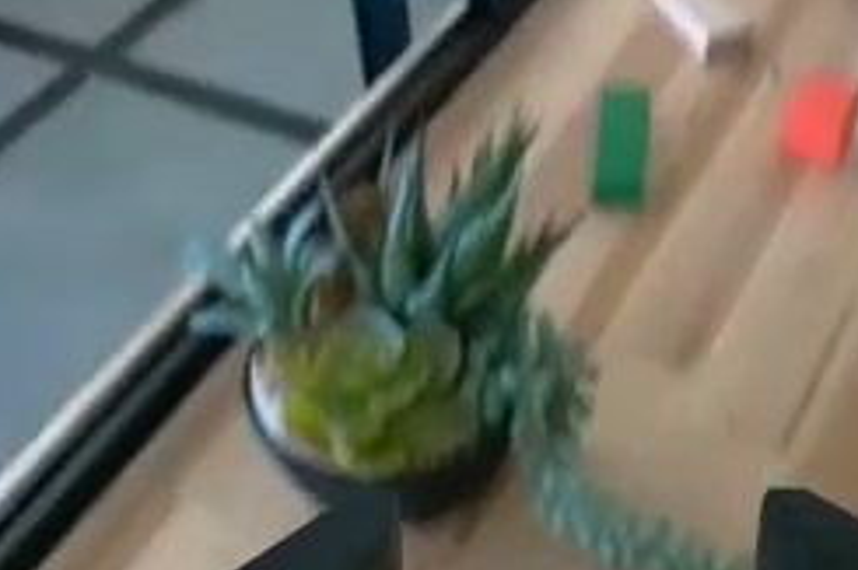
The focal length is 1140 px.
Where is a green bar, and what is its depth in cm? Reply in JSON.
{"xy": [621, 113], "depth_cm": 55.1}
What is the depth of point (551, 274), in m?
0.506
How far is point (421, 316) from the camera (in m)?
0.384
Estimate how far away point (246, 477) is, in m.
0.446
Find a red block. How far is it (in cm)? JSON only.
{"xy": [824, 106], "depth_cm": 53.2}
